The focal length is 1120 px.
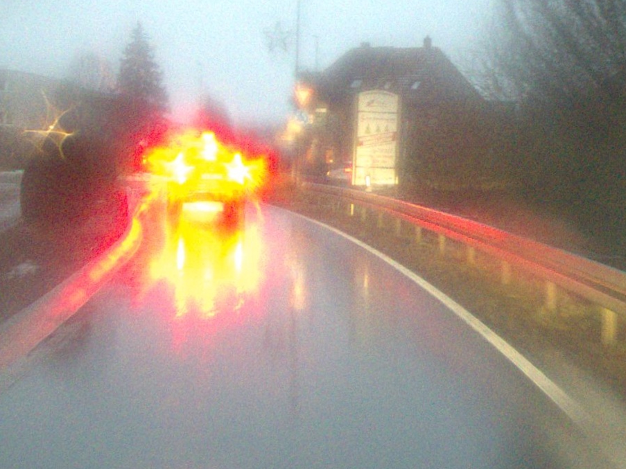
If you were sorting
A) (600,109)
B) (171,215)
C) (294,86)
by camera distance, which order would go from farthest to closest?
(294,86)
(171,215)
(600,109)

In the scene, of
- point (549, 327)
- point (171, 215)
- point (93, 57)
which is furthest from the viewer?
point (171, 215)

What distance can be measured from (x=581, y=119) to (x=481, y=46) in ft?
52.1

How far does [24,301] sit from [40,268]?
2938 mm

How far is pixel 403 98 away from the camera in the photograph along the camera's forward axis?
91.0ft

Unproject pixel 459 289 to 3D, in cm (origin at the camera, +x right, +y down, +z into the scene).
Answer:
(173, 63, 1319)

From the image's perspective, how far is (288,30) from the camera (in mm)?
42022

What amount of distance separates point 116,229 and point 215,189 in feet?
27.4

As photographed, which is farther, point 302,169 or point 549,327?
point 302,169

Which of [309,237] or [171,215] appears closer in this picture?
[171,215]

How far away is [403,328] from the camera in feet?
90.9

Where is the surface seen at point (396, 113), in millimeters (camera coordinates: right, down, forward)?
(2052, -2866, 27700)

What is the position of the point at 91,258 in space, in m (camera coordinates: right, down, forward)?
(-2.79, 0.27, 14.76)

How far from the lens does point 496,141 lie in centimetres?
2223

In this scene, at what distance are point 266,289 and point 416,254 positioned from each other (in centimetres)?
2570

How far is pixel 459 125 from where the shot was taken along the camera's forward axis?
2284 centimetres

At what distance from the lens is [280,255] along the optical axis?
140ft

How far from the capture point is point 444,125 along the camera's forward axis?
22.7 metres

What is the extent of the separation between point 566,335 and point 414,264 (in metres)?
5.33

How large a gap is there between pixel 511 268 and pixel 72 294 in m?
4.96

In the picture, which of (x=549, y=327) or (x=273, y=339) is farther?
(x=273, y=339)

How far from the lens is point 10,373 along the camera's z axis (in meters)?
8.19

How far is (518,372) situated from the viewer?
331 inches
